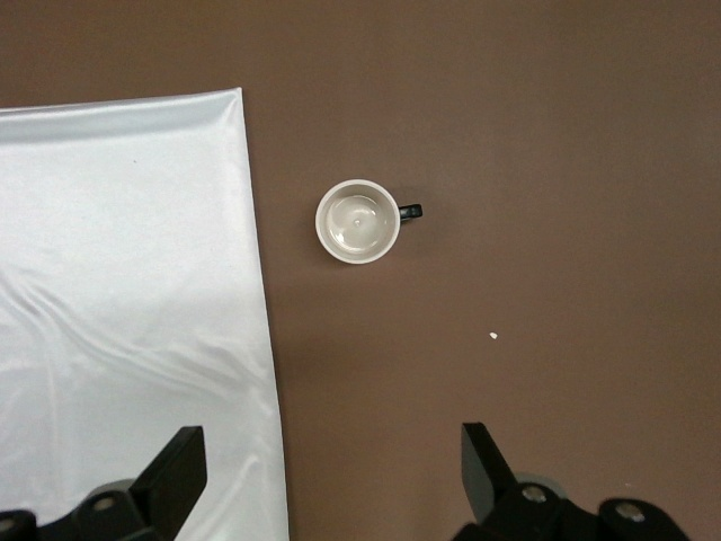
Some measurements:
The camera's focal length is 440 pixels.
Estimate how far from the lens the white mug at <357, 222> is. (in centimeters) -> Around 56.2 centimeters
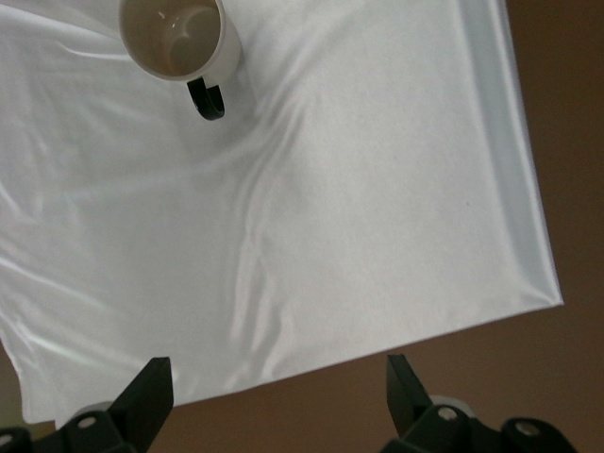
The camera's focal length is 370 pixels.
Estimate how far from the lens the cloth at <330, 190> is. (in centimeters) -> Around 42.0 centimeters
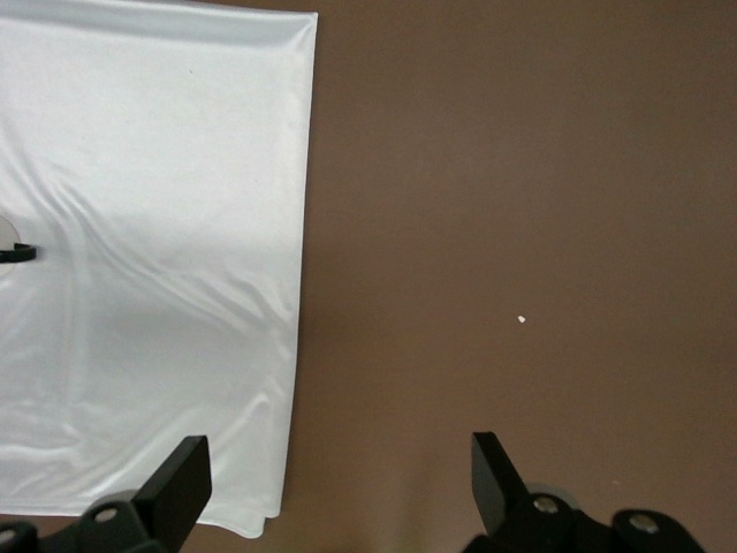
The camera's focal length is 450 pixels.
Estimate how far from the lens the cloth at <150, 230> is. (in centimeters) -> Around 57.1 centimeters
